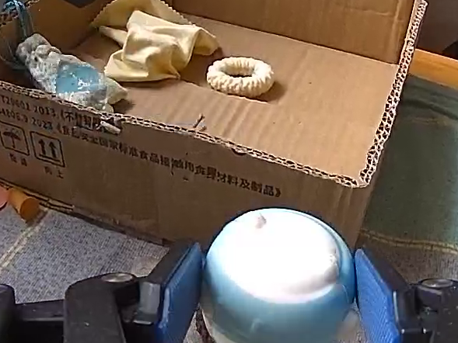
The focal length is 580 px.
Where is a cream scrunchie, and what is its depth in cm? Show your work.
Position in the image: (240, 77)
Endpoints: (207, 70), (273, 82)
Span in the image = √((273 − 207)² + (82 − 70)²) = 67 px
Physical span ≈ 4.7 cm
Depth = focal length × physical span ÷ span in the image = 580 × 4.7 ÷ 67 = 40.7 cm
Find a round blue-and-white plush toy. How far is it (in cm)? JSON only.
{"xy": [279, 273], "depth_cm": 12.8}
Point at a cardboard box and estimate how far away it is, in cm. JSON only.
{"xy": [188, 157], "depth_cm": 26.2}
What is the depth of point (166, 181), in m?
0.275
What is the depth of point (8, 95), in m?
0.277
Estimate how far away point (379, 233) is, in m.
0.332
